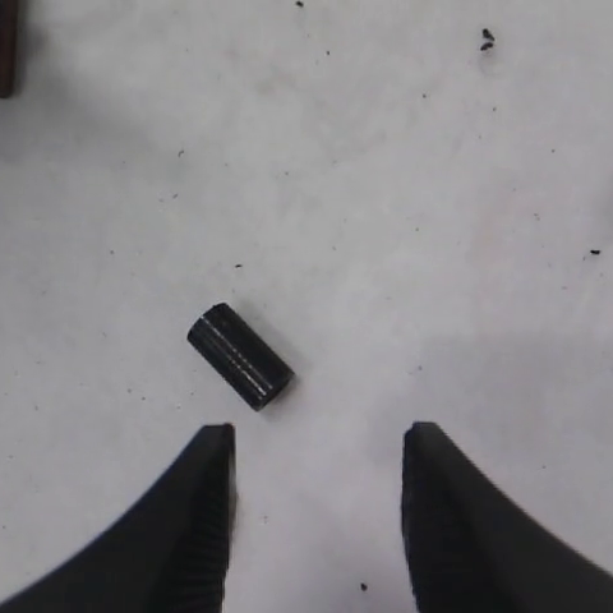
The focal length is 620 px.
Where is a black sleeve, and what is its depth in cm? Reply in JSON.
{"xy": [240, 358], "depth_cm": 19.9}
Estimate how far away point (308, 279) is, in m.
0.213
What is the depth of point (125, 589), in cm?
6.5
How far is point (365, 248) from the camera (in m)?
0.211
